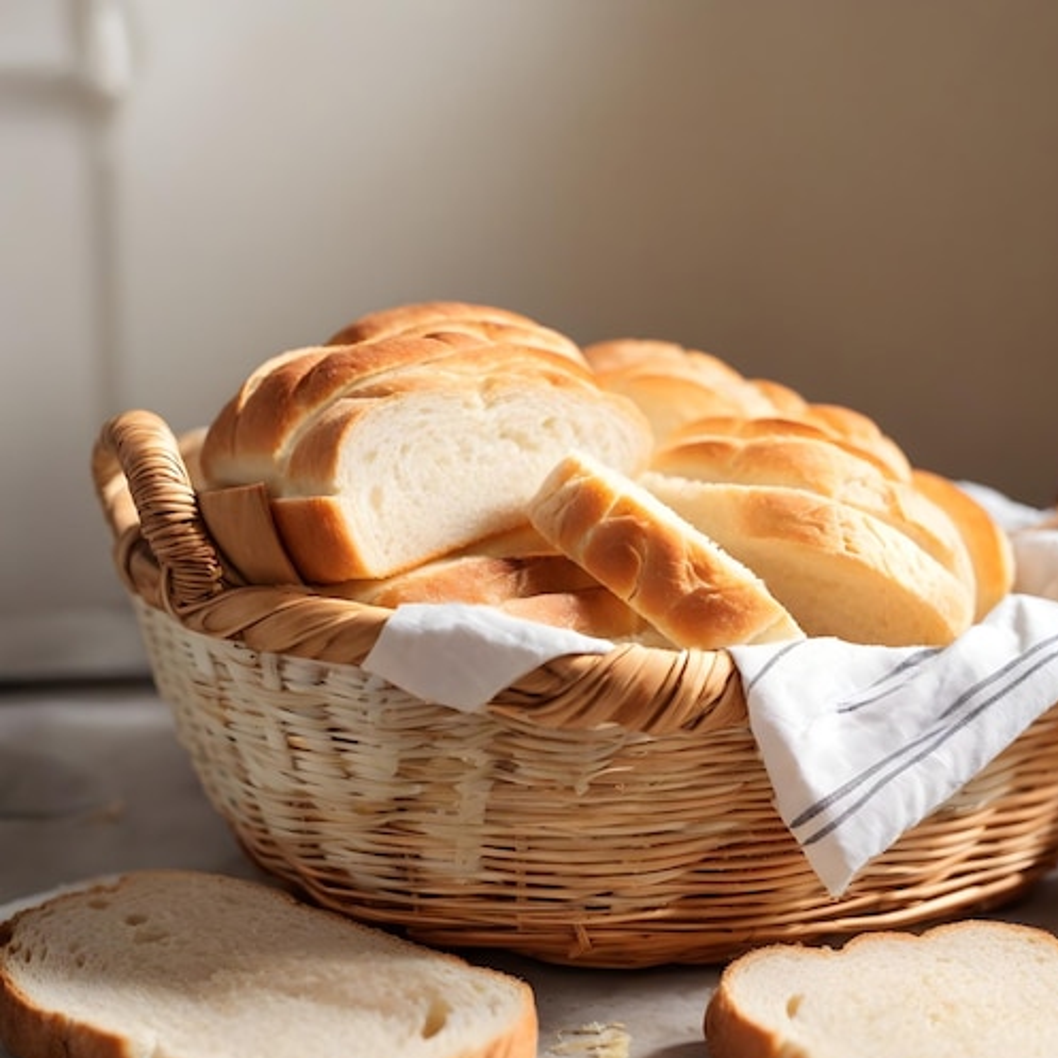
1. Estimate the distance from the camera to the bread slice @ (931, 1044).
~29.0 inches
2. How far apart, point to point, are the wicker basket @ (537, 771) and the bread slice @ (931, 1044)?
~5.5 inches
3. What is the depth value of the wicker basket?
~30.7 inches
